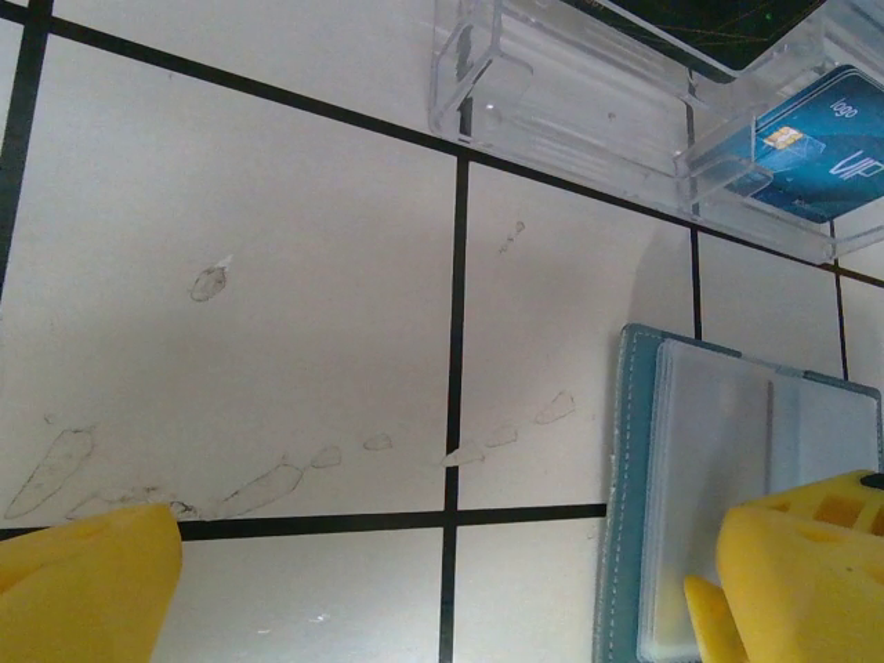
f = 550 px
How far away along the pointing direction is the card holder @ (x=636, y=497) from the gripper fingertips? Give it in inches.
Approx. 2.2 in.

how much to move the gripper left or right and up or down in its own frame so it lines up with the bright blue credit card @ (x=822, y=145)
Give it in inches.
Right by 5.1 in; up by 1.9 in.

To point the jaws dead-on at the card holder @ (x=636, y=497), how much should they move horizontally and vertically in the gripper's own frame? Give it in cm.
Right by 5.7 cm; down by 4.3 cm.

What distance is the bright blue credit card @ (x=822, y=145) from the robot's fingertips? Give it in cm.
Approx. 19.0 cm.

